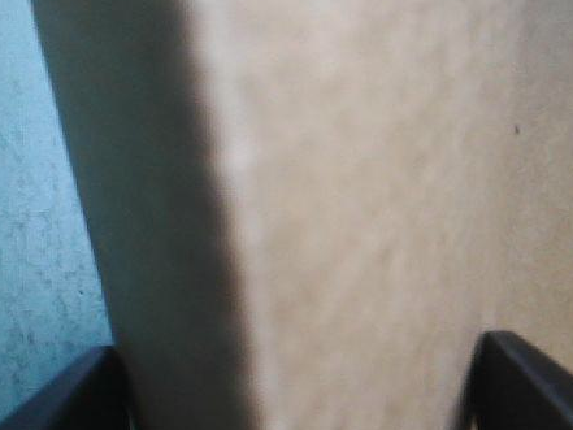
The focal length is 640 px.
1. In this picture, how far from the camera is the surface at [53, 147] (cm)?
35.7 centimetres
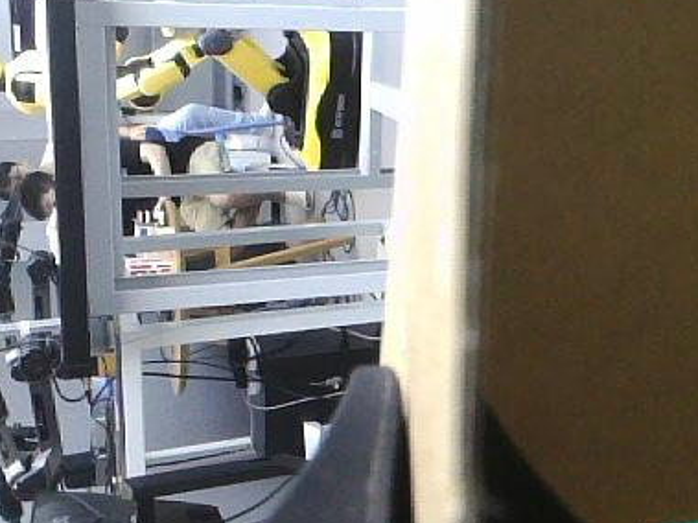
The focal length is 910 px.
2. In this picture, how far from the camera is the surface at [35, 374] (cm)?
148.8 centimetres
